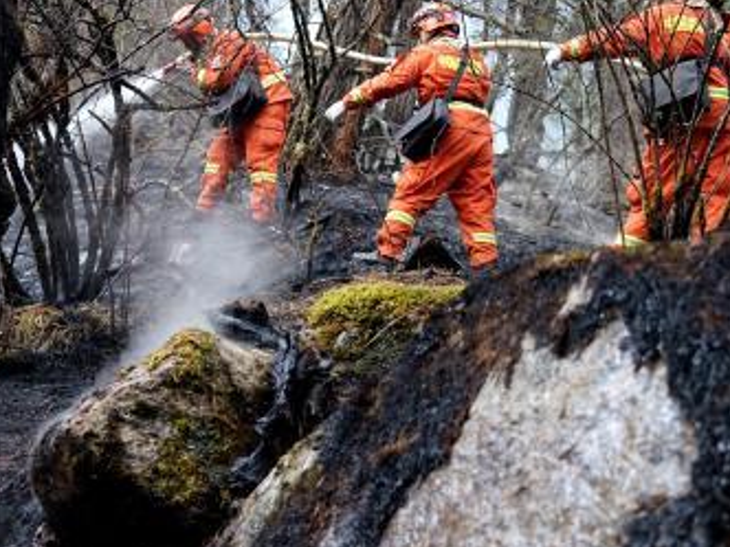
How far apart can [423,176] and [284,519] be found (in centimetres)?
513

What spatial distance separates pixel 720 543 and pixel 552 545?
0.34m

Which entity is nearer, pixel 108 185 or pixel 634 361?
pixel 634 361

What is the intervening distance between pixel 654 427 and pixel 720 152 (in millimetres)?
5201

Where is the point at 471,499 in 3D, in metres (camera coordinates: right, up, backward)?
(0.21, -0.45, -2.45)

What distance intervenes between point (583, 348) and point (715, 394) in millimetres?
360

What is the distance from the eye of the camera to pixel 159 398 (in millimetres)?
4155

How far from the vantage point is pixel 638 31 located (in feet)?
18.1

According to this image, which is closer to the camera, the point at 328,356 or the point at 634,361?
the point at 634,361

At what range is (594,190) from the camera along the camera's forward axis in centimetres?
1468

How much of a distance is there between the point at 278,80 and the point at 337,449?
7427 millimetres

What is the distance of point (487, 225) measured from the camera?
8.39 meters

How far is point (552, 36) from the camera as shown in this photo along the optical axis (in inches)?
370

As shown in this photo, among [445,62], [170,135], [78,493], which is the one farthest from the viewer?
[170,135]

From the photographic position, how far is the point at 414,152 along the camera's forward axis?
8.04 m

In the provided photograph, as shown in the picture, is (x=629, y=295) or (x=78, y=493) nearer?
(x=629, y=295)

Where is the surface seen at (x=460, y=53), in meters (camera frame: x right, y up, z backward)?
(0.64, 1.47, -8.02)

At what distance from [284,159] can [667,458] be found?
28.4 feet

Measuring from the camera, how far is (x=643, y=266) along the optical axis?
2405 millimetres

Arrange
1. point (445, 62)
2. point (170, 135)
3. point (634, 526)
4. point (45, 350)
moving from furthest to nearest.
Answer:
point (170, 135), point (445, 62), point (45, 350), point (634, 526)

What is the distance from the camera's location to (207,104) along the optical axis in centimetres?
729

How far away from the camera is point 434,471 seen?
2.61 m

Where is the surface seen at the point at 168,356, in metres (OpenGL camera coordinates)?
(-0.69, -0.29, -4.32)
